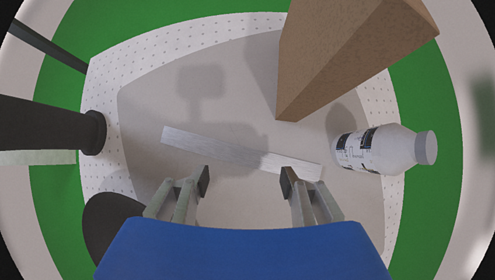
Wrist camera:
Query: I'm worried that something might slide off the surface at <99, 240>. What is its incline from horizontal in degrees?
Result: 48
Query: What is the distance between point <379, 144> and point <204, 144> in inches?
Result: 8.3
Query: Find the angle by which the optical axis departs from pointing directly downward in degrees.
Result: 4
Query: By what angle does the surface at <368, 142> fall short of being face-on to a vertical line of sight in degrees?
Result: 90
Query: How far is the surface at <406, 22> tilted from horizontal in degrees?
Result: 90
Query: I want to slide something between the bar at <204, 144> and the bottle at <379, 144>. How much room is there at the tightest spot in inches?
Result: 0.9
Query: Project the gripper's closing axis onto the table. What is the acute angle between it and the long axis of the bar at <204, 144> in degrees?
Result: 13
